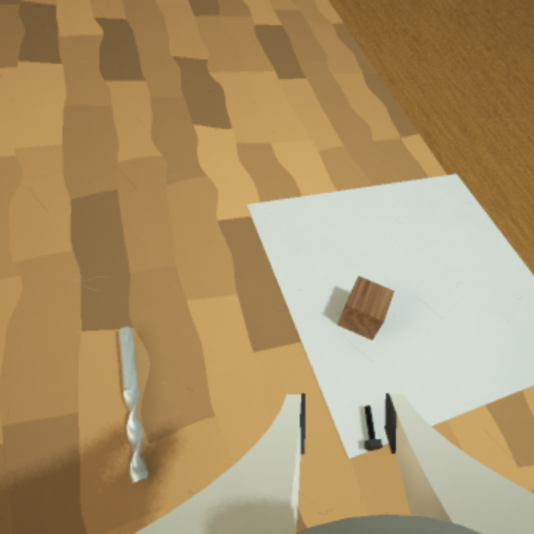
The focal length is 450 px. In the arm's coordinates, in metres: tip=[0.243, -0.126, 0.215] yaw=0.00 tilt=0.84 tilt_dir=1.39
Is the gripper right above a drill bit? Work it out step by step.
Drill bit: pixel (132, 402)
Spot straight below the gripper: (275, 510)
Error right in the image ≈ -0.113 m
Error up in the image ≈ 0.070 m
Image right, in the arm's axes = (cos(yaw), sin(yaw)) = (cos(0.00), sin(0.00)) = (1.000, 0.000)
Image up, in the arm's axes = (-sin(yaw), cos(yaw)) = (0.000, 1.000)
Move = error right * image right + error up * image up = -0.113 * (1.000, 0.000) + 0.070 * (0.000, 1.000) = (-0.113, 0.070) m
New position = tip + move = (0.243, -0.126) + (-0.113, 0.070) = (0.130, -0.056) m
Distance to move = sqrt((-0.113)^2 + 0.070^2) = 0.133 m
Lined up (within 0.02 m)? 0.133 >= 0.02, so no
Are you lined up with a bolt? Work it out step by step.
Bolt: pixel (371, 432)
Spot straight below the gripper: (275, 510)
Error right in the image ≈ 0.073 m
Error up in the image ≈ 0.055 m
Image right, in the arm's axes = (cos(yaw), sin(yaw)) = (cos(0.00), sin(0.00)) = (1.000, 0.000)
Image up, in the arm's axes = (-sin(yaw), cos(yaw)) = (0.000, 1.000)
Move = error right * image right + error up * image up = 0.073 * (1.000, 0.000) + 0.055 * (0.000, 1.000) = (0.073, 0.055) m
New position = tip + move = (0.243, -0.126) + (0.073, 0.055) = (0.316, -0.071) m
Distance to move = sqrt(0.073^2 + 0.055^2) = 0.091 m
Lined up (within 0.02 m)? 0.091 >= 0.02, so no
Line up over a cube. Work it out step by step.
Cube: pixel (365, 307)
Spot straight below the gripper: (275, 510)
Error right in the image ≈ 0.068 m
Error up in the image ≈ 0.155 m
Image right, in the arm's axes = (cos(yaw), sin(yaw)) = (cos(0.00), sin(0.00)) = (1.000, 0.000)
Image up, in the arm's axes = (-sin(yaw), cos(yaw)) = (0.000, 1.000)
Move = error right * image right + error up * image up = 0.068 * (1.000, 0.000) + 0.155 * (0.000, 1.000) = (0.068, 0.155) m
New position = tip + move = (0.243, -0.126) + (0.068, 0.155) = (0.311, 0.029) m
Distance to move = sqrt(0.068^2 + 0.155^2) = 0.169 m
Lined up before the move (within 0.02 m)? 0.169 >= 0.02, so no
